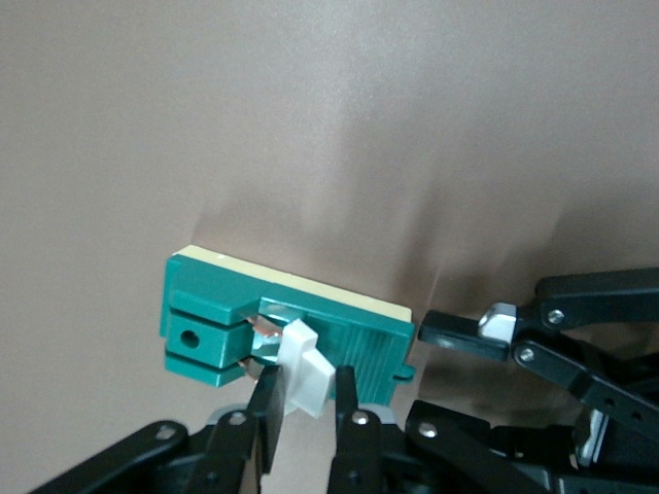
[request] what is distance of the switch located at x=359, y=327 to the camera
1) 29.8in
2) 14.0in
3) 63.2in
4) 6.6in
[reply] 4)
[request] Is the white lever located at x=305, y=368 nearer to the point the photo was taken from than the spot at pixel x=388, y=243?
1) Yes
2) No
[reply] 1)
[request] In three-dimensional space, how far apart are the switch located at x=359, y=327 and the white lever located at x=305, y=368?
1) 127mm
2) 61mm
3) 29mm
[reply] 3)
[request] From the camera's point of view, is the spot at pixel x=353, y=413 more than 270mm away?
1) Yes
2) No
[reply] 2)
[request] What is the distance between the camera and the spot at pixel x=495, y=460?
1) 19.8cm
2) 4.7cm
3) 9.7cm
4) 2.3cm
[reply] 3)
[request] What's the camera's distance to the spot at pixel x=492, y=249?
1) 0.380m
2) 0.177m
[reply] 2)
